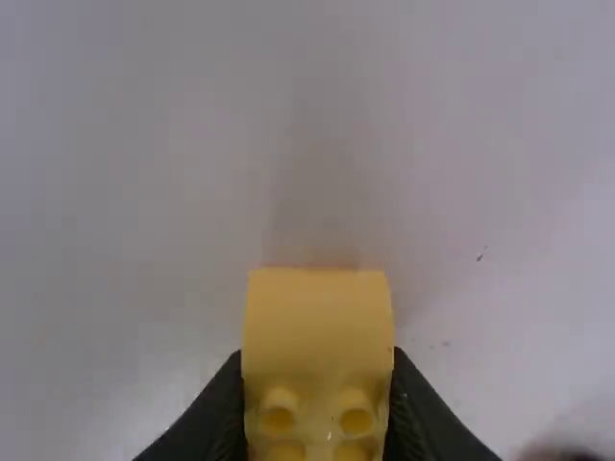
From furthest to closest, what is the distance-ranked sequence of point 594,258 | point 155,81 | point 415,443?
point 594,258 → point 155,81 → point 415,443

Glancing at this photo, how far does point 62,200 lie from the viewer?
91 mm

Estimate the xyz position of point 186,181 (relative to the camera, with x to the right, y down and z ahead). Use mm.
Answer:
(-31, -13, 91)

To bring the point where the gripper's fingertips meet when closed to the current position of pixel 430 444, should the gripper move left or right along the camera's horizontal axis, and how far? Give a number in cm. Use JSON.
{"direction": "right", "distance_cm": 1.6}

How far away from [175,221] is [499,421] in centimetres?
11.9

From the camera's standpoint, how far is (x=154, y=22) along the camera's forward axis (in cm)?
8.0

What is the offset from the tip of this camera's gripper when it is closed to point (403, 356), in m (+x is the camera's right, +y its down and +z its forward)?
(0.019, -0.006, -0.009)

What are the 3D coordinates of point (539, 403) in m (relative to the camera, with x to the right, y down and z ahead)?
(0.073, 0.055, 0.120)

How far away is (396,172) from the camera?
0.09 m

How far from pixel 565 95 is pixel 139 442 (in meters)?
0.15

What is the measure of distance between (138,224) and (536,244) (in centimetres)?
10.5

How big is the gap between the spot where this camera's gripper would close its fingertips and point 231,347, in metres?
0.03

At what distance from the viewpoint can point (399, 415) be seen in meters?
0.07

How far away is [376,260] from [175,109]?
62 mm

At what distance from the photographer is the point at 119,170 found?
89 millimetres

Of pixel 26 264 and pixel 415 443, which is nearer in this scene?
pixel 415 443

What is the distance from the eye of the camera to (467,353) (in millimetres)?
112

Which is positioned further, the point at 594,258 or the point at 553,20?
the point at 594,258

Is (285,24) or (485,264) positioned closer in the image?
(285,24)

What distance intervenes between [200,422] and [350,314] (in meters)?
0.04

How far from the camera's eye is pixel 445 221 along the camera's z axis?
0.10m

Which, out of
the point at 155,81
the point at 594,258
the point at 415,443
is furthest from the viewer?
the point at 594,258

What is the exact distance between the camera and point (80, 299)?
99mm

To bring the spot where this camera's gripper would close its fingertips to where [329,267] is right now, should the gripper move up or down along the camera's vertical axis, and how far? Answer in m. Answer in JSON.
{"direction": "up", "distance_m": 0.026}

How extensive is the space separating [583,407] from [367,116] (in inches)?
4.67

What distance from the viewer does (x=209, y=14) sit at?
8.0 cm

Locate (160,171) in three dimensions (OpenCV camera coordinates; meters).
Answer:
(-0.037, -0.015, 0.090)
